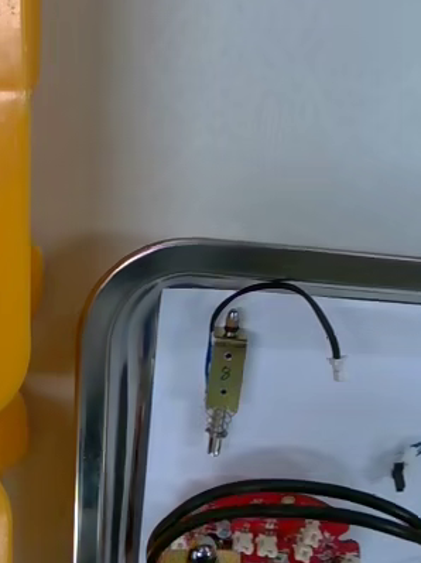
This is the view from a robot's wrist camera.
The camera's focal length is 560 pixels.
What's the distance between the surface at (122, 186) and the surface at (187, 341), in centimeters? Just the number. 6.5
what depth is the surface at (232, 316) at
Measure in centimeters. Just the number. 21.8
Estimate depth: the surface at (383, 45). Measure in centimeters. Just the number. 20.5
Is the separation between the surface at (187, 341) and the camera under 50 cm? Yes
